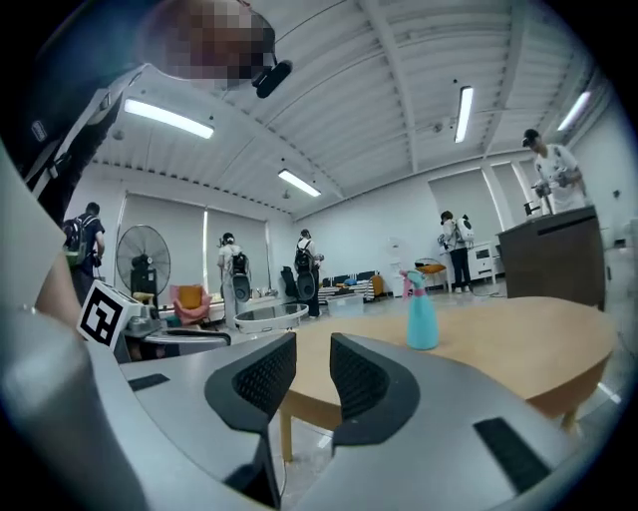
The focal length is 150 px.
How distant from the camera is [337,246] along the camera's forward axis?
13.161 feet

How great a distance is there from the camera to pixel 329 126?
1823 mm

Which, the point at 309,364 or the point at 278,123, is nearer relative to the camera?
the point at 309,364

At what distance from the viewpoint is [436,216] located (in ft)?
8.96

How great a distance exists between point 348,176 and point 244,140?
225.6 centimetres

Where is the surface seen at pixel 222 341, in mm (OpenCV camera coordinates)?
(-117, 101, 157)

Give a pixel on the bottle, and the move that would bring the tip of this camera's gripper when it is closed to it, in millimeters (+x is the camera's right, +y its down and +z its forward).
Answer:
(422, 314), offset (246, 70, 183)

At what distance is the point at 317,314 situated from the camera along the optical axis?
2505 mm

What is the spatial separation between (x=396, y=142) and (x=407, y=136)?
0.23m

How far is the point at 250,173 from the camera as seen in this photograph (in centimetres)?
258.3

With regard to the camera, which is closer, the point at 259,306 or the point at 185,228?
the point at 185,228

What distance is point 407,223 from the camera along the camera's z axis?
3080 mm

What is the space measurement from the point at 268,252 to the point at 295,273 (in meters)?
1.03

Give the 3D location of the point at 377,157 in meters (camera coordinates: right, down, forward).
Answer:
(1.222, -2.077, 2.557)

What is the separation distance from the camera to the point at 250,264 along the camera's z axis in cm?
353.7

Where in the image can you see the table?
(498, 338)

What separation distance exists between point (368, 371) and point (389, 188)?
4.11m

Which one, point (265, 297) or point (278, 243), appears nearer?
point (265, 297)

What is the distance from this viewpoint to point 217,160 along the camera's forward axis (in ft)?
6.70
